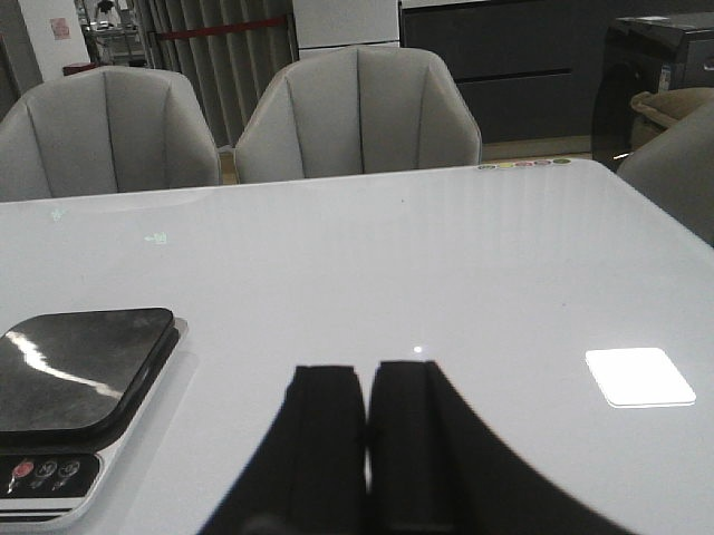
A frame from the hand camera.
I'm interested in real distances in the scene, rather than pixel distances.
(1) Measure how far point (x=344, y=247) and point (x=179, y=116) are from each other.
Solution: Approx. 65 cm.
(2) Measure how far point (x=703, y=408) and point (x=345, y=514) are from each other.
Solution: Approx. 37 cm.
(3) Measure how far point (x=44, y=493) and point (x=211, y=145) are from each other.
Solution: Approx. 86 cm.
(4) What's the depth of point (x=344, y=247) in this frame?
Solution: Approx. 64 cm.
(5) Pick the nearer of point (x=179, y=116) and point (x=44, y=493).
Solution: Point (x=44, y=493).
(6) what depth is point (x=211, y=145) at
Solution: Approx. 109 cm.
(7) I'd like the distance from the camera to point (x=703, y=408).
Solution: Approx. 36 cm.
